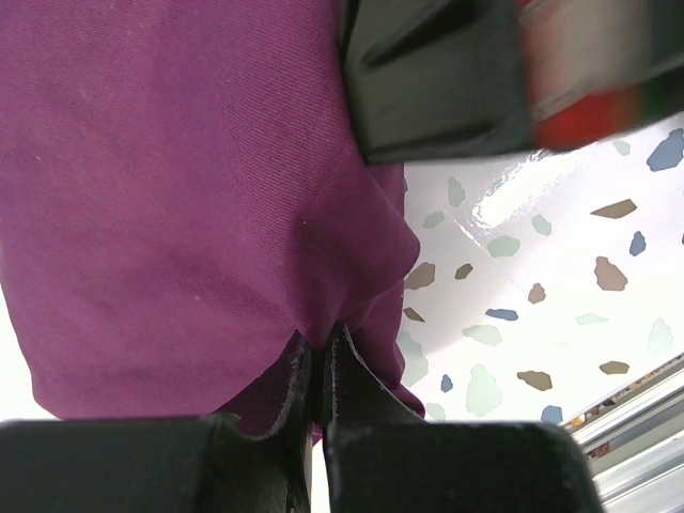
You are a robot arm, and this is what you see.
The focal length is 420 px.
If I drew a straight line from pixel <665, 124> to pixel <329, 413>, how long would it be in metres?
0.191 m
Where along the depth axis is pixel <553, 246>, counting from the camera in metres?
0.201 m
whats closer to the camera pixel <665, 124> or pixel <329, 413>
Pixel <329, 413>
Is pixel <323, 260> set back farther from the camera than pixel <587, 210>? (Y/N)
N
